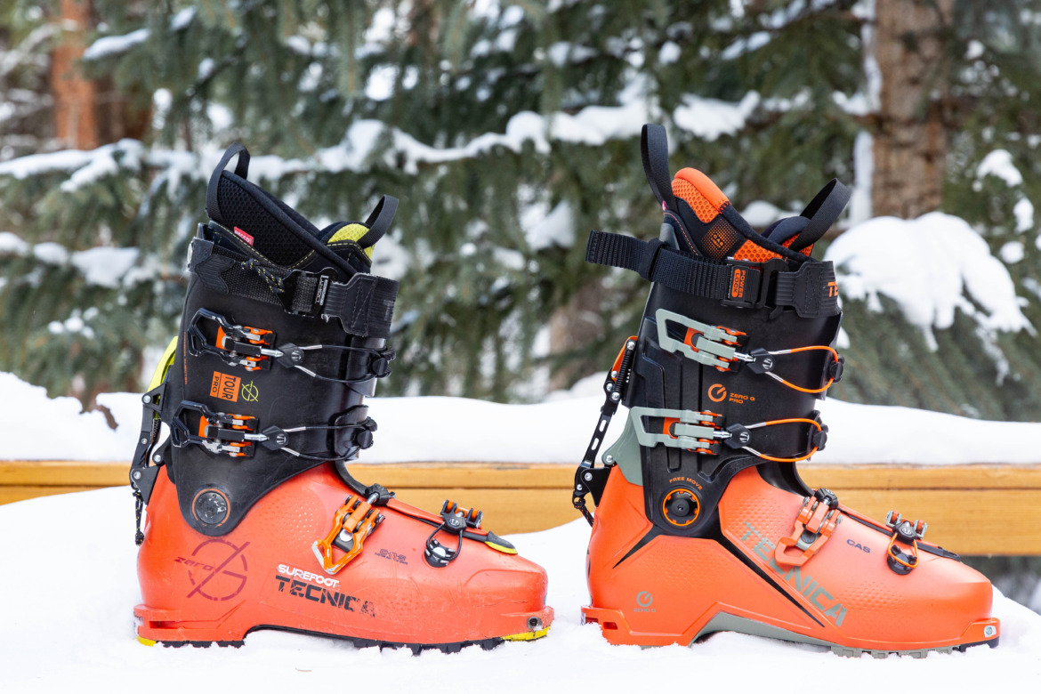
(1) Is the breadth of the orange buckle lever @ [231, 342] smaller than 1 cm?
Solution: nope
(2) Report the depth value at the orange buckle lever @ [231, 342].
Solution: about 74.1 cm
(3) How wide is the cable buckle @ [680, 429] from the gripper's point of view?
Solution: about 2.9 cm
(4) How about the orange boot shell @ [316, 595], does it exceed 7 cm across?
Solution: yep
(5) What is the maximum extent of the cable buckle @ [680, 429]?
Solution: about 7.6 cm
(6) Compare the real-world size of the ski boot @ [743, 450] and the boot sole @ [356, 641]. Which is larger?
Solution: the ski boot
